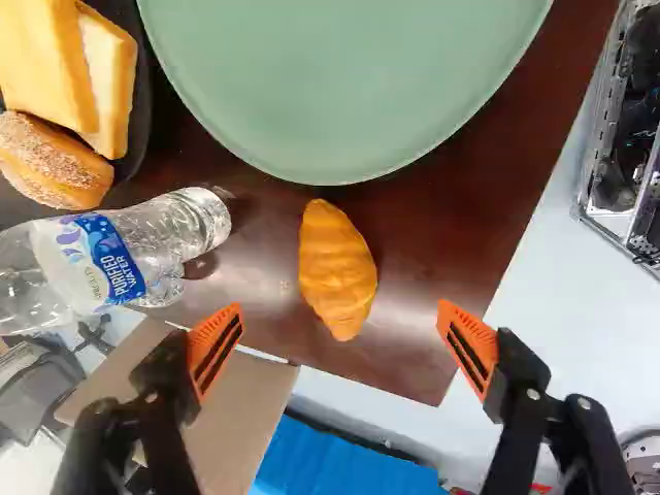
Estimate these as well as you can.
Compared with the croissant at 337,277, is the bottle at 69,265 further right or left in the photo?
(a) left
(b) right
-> (a)
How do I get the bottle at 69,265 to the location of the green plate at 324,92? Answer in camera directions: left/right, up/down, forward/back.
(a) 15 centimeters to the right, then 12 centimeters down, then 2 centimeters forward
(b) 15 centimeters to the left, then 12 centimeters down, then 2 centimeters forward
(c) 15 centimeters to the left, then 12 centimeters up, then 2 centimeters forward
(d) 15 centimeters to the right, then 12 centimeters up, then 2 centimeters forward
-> (d)
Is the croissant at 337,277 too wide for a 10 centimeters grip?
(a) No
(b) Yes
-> (a)
